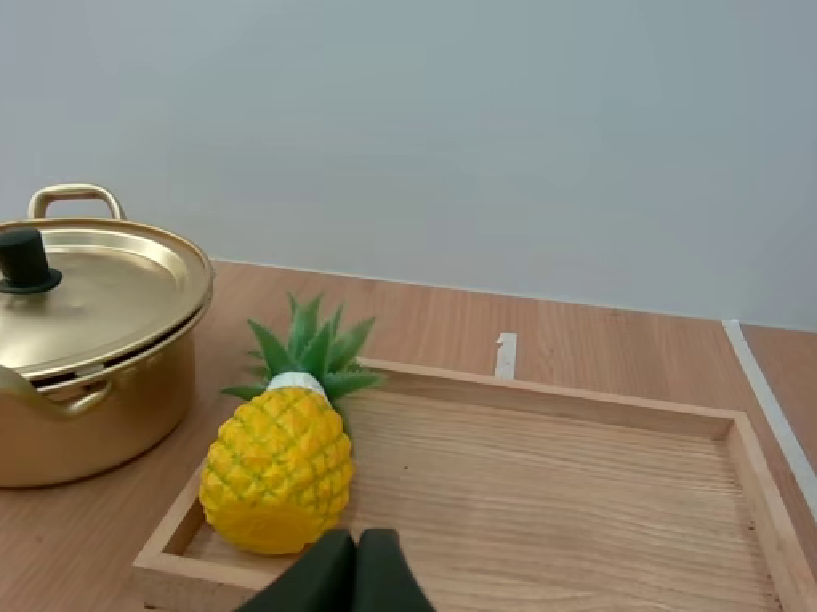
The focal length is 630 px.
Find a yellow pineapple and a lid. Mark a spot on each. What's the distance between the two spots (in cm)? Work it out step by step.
Yellow pineapple: pixel (277, 470), depth ≈ 22.5 cm
Lid: pixel (117, 284), depth ≈ 31.2 cm
Difference across the image ≈ 13.1 cm
Depth difference = 31.2 - 22.5 = 8.7 cm
Total distance = sqrt(difference across the image^2 + depth difference^2) = sqrt(13.1^2 + 8.7^2) = 15.7 cm
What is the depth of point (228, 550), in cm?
26.0
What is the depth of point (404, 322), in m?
0.438
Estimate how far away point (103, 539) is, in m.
0.273
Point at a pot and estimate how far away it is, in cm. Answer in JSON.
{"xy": [53, 324], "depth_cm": 27.5}
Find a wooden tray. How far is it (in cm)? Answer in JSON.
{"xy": [603, 540], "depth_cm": 27.6}
